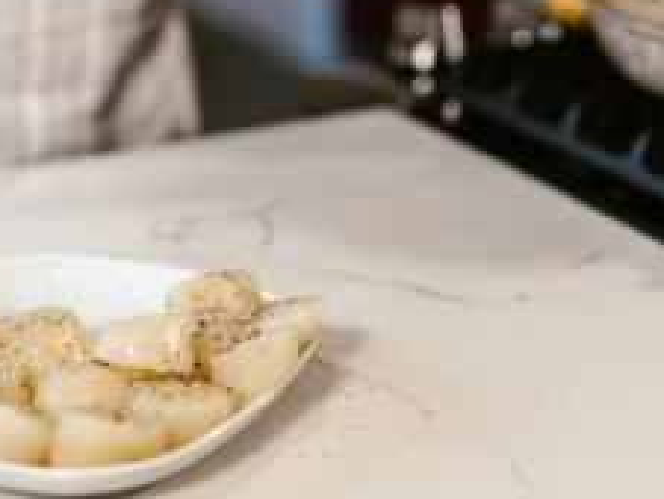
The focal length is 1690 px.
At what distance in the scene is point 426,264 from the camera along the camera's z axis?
922mm

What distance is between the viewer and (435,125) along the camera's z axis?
117 centimetres

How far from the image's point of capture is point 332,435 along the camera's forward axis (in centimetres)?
74

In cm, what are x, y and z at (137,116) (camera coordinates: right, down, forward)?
(-16, -11, 136)

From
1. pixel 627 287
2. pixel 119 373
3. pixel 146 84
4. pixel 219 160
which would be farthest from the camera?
pixel 146 84

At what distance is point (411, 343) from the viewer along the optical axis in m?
0.83

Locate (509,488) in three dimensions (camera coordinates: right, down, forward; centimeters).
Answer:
(7, 10, 70)

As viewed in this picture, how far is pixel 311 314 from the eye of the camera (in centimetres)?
75

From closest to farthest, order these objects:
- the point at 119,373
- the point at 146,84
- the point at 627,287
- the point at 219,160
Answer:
1. the point at 119,373
2. the point at 627,287
3. the point at 219,160
4. the point at 146,84

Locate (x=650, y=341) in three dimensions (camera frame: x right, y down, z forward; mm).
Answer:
(157, 45, 833)

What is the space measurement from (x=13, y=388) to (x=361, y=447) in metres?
0.15

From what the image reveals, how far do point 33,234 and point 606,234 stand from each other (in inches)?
12.8

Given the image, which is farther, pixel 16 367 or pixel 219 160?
pixel 219 160

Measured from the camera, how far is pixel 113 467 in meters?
0.65

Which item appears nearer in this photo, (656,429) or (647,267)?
(656,429)

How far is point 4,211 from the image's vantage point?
3.24 ft

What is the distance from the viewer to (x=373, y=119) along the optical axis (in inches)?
45.8

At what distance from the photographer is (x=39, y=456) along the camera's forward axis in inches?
26.1

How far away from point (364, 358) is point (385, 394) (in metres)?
0.04

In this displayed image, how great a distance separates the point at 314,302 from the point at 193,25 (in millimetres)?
2094

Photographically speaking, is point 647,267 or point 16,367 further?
point 647,267

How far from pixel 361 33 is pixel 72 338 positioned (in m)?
1.94

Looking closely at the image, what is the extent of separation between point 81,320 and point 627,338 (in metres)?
0.27
